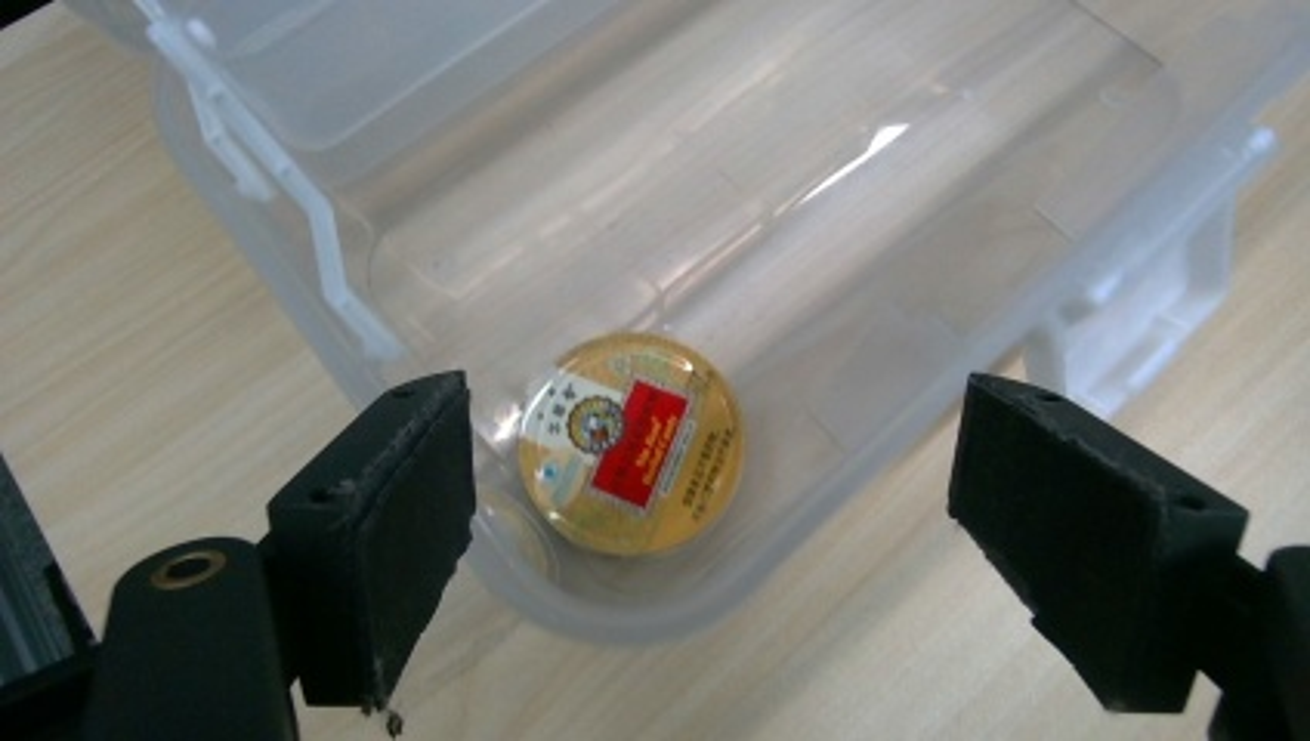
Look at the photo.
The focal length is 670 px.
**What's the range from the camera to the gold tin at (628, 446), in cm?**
20.5 centimeters.

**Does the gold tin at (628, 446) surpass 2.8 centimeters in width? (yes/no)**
Yes.

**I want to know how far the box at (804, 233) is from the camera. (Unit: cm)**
Somewhere near 25.4 centimeters.

